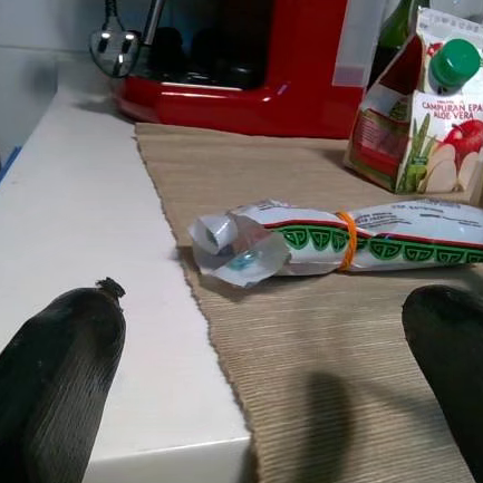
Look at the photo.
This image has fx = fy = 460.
* **estimated width of the green cap:** 3.1 centimeters.
